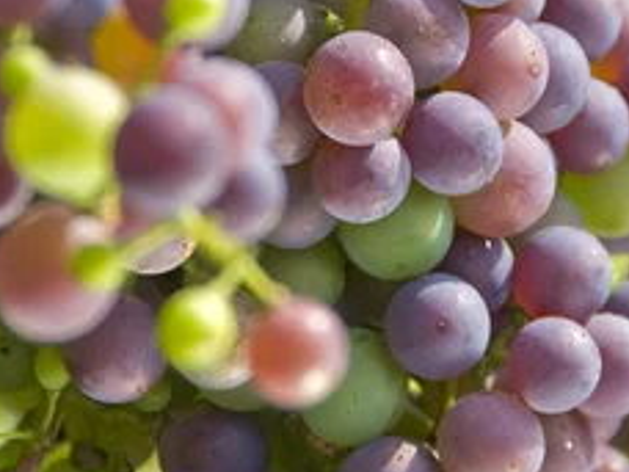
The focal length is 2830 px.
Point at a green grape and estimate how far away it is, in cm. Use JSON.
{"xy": [67, 133], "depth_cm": 28.8}
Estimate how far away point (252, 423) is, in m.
0.376
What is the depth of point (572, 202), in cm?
39.5
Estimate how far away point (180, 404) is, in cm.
38.1
